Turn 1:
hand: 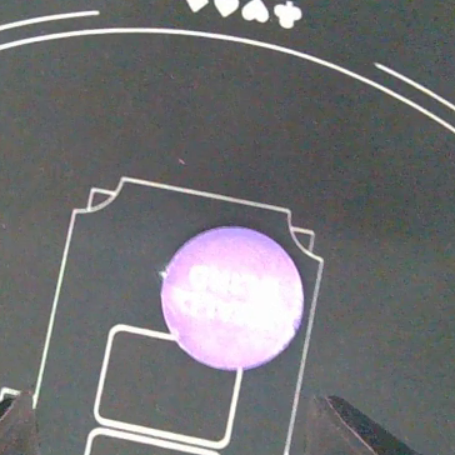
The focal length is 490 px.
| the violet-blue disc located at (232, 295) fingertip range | 7.1 cm |
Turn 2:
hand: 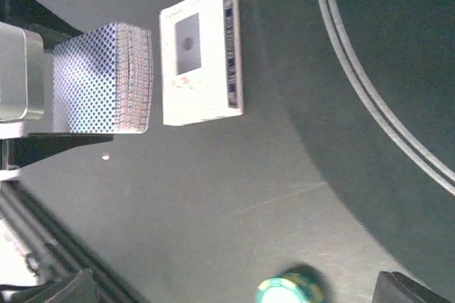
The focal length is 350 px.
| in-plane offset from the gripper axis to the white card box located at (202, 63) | left 2.2 cm, up 2.9 cm |
